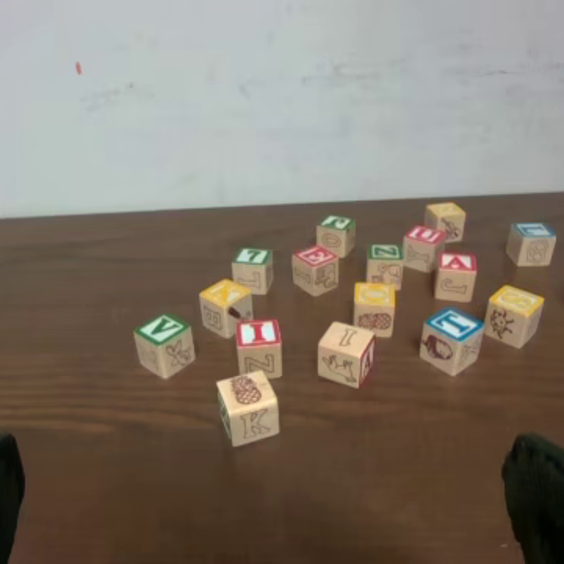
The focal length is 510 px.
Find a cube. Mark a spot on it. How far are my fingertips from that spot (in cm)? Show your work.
Where the fingertips would meet: pixel (254, 462), depth ≈ 9.5 cm
Cube: pixel (451, 329), depth ≈ 34.3 cm
Forward = object depth - fingertip depth = 34.3 - 9.5 = 24.8 cm
Right of the fingertips ≈ 13.1 cm
Down from the fingertips ≈ -0.2 cm
Total distance = √(forward² + right² + down²) = √(24.8² + 13.1² + (-0.2)²) = 28.0 cm
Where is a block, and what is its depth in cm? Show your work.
Position in the image: (343, 345)
Edges: (338, 383), (353, 325)
Span in the image = √((353 - 338)² + (383 - 325)²) = 60 px
True span ≈ 4.0 cm
Distance from the camera = focal length × true span / span in the image = 510 × 4.0 / 60 = 34.0 cm
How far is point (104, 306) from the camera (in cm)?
44.8
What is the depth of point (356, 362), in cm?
33.0
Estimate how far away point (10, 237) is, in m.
0.583
